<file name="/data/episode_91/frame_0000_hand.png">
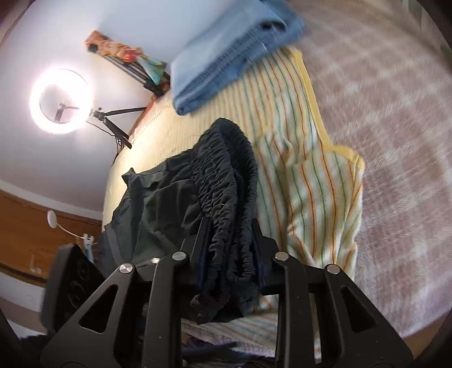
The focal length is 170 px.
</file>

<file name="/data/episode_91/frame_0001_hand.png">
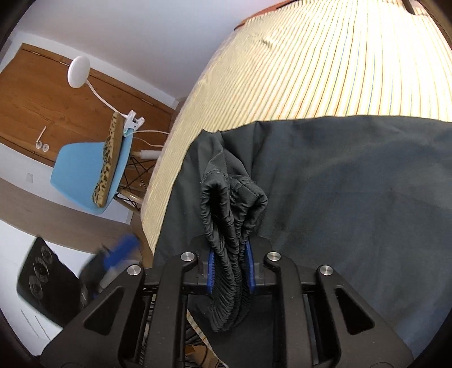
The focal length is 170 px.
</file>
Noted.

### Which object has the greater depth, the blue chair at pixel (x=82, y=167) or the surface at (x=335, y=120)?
The blue chair at pixel (x=82, y=167)

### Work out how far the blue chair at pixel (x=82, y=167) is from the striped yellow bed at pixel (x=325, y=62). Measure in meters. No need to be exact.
About 1.14 metres

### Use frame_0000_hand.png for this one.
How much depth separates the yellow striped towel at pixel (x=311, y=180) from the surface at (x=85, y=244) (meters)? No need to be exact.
About 0.73 metres

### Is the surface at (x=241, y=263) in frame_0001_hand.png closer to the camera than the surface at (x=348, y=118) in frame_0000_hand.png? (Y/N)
Y

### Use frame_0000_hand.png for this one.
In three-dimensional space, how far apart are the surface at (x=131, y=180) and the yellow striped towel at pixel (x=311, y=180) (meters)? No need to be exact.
About 0.34 metres

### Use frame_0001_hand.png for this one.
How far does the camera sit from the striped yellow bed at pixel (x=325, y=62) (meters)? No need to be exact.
About 0.13 metres

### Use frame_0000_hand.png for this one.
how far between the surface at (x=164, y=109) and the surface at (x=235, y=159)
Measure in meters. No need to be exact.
About 0.36 metres

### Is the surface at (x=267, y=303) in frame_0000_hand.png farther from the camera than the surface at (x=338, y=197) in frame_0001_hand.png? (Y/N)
Y

